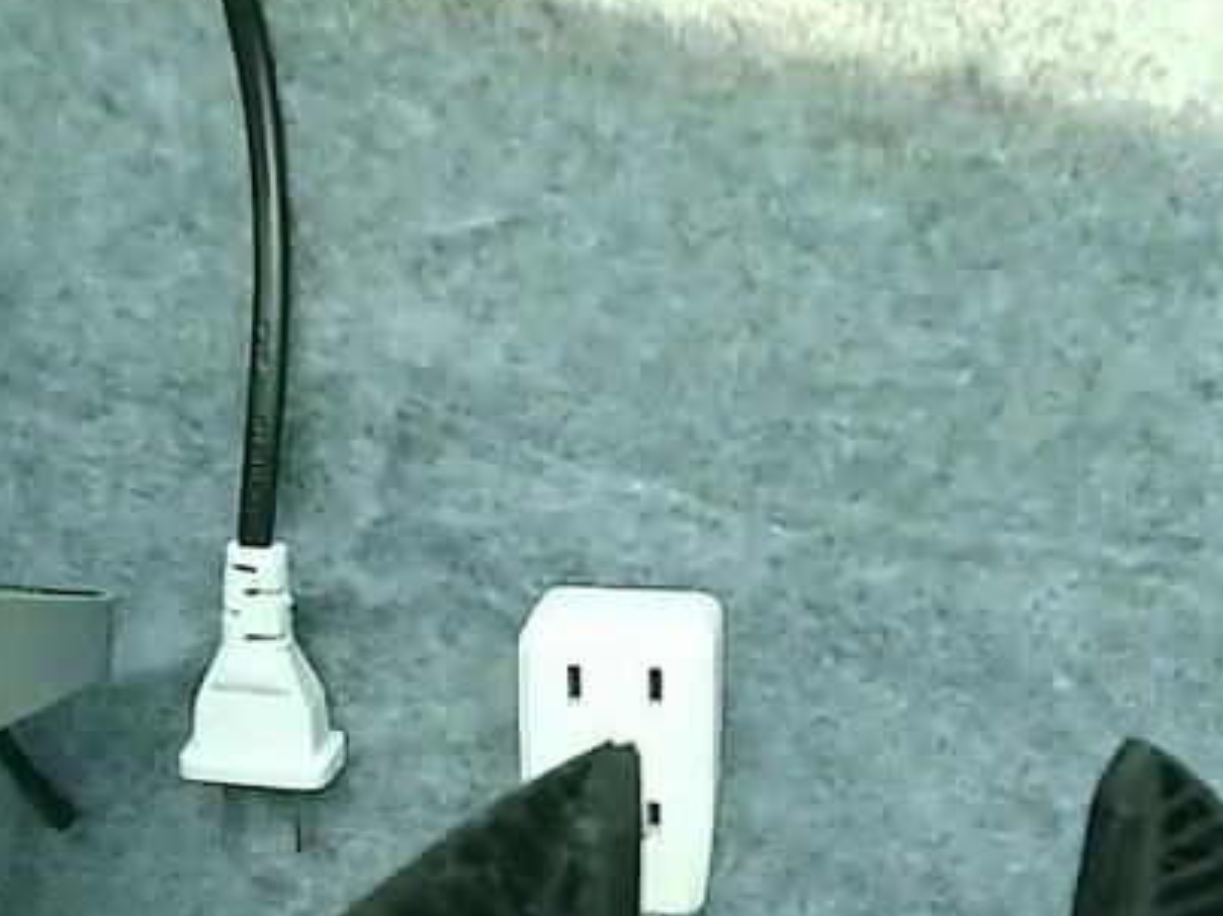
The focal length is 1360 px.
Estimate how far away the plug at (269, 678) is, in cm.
21.6
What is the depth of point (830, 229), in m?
0.213
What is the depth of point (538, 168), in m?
0.212
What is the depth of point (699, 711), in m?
0.205
